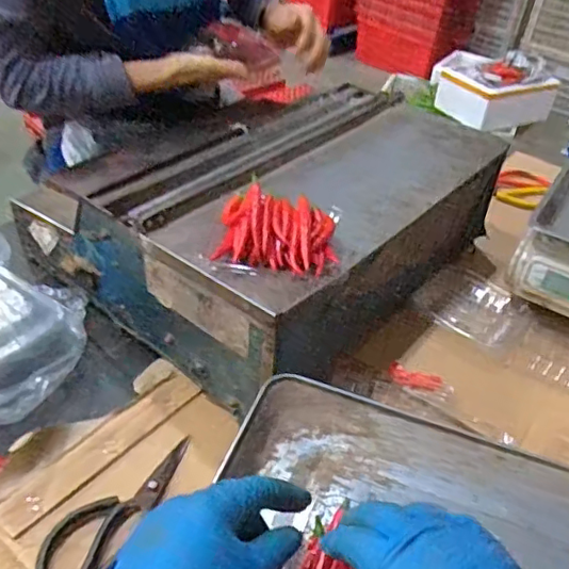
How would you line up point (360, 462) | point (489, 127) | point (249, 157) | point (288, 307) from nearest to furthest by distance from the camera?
point (360, 462) → point (288, 307) → point (249, 157) → point (489, 127)

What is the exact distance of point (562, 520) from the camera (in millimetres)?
444

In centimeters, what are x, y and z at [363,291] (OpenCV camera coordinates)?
(8.2, 0.7, 61.7)

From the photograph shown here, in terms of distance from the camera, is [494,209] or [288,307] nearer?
[288,307]

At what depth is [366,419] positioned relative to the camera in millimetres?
491

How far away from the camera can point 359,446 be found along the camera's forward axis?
47.9 centimetres

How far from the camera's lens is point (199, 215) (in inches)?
23.20

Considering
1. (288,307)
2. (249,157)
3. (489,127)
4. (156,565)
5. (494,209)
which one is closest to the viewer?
(156,565)

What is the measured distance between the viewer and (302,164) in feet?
2.278

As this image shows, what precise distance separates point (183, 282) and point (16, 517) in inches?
9.71

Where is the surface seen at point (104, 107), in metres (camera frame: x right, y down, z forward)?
(-0.250, -0.247, 0.835)

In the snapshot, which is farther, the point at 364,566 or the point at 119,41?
the point at 119,41

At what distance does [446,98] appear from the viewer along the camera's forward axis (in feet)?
7.759

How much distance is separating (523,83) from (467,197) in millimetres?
1828

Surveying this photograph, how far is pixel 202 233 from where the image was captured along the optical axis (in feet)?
1.849

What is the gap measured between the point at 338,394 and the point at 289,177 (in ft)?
0.890

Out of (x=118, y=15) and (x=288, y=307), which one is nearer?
(x=288, y=307)

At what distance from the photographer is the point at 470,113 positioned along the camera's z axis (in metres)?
2.325

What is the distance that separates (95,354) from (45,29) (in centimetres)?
45.3

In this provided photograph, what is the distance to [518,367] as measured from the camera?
0.683 meters

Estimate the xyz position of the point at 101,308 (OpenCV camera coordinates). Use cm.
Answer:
(-21.6, 2.8, 71.1)

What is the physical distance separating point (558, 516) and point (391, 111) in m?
0.565

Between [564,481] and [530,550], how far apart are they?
0.065 meters
